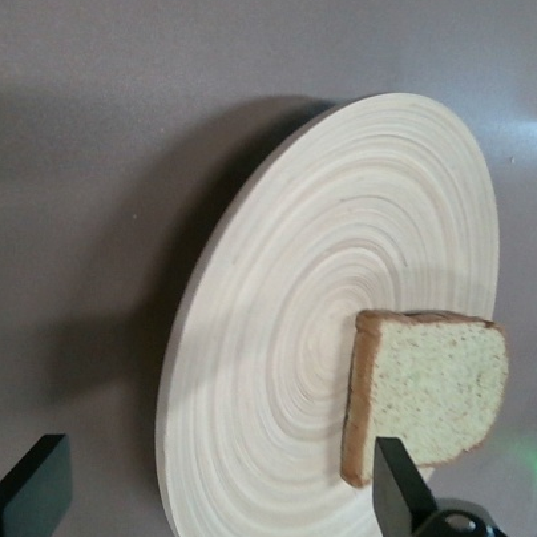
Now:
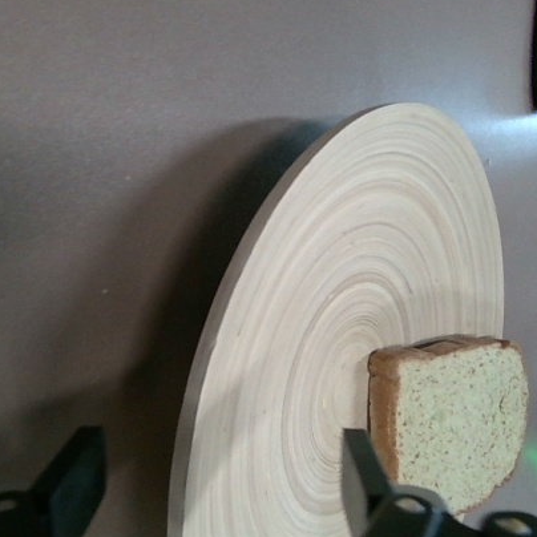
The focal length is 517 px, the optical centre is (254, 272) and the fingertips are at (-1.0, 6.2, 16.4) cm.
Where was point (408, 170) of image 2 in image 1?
[409, 153]
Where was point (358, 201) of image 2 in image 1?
[357, 174]
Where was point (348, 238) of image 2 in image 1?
[346, 205]
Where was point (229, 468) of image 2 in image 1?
[214, 380]
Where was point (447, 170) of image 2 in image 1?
[448, 158]
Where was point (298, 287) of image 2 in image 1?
[293, 239]
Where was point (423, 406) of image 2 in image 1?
[401, 364]
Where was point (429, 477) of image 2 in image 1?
[399, 428]
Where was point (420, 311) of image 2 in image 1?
[413, 283]
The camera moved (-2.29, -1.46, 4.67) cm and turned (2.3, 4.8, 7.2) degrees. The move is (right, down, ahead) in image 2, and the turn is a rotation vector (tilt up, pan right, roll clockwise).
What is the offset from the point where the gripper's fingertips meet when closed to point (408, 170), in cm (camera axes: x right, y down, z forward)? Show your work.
Match in image 1: (409, 153)
Lens distortion: small
With the camera's turn undone = (409, 153) rotated by (-2.3, -4.8, -7.2) degrees = (348, 162)
Parallax in x = 348 - 408 = -60 px
Pixels from centre = 348 - 254 = 94 px
Depth = (focal length * move right - pixels from centre * move ahead) / parallax = (517 * (-2.29) - 94 * 4.67) / (-60) = (-1183.93 - 438.98) / (-60) = -1622.91 / (-60) = 27.0 cm
Right of the camera = (x - centre x) * depth / focal length = (408 - 254) * 27.0 / 517 = 8.0 cm
Down from the camera = (y - centre y) * depth / focal length = (170 - 272) * 27.0 / 517 = -5.3 cm
From the fingertips = (right, down, depth) - fingertips = (8.0, -5.3, 27.0) - (-1.0, 6.2, 16.4) = (9.0, -11.5, 10.6) cm
Would the fingertips close on that exact spot? no
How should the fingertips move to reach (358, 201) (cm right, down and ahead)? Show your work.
Match in image 1: (357, 174)
Lens distortion: small
With the camera's turn undone = (357, 174) rotated by (-2.3, -4.8, -7.2) degrees = (301, 187)
Parallax in x = 301 - 358 = -57 px
Pixels from centre = 301 - 254 = 47 px
Depth = (focal length * move right - pixels from centre * move ahead) / parallax = (517 * (-2.29) - 47 * 4.67) / (-57) = (-1183.93 - 219.49) / (-57) = -1403.42 / (-57) = 24.6 cm
Right of the camera = (x - centre x) * depth / focal length = (358 - 254) * 24.6 / 517 = 4.9 cm
Down from the camera = (y - centre y) * depth / focal length = (201 - 272) * 24.6 / 517 = -3.4 cm
From the fingertips = (right, down, depth) - fingertips = (4.9, -3.4, 24.6) - (-1.0, 6.2, 16.4) = (5.9, -9.6, 8.2) cm
Would the fingertips close on that exact spot? no
